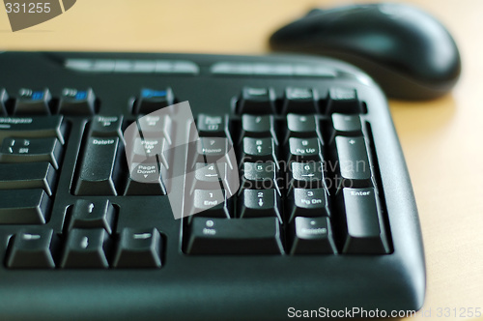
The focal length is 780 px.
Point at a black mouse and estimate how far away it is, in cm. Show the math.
Location: (382, 46)
Edges: (279, 29), (459, 66)
Span in the image = sqrt((459 - 279)^2 + (66 - 29)^2) = 184 px
True span: about 11.0 cm
Depth = focal length * true span / span in the image = 780 * 11.0 / 184 = 46.6 cm
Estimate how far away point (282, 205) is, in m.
0.363
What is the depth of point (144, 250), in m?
0.342
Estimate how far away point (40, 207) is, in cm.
35.6
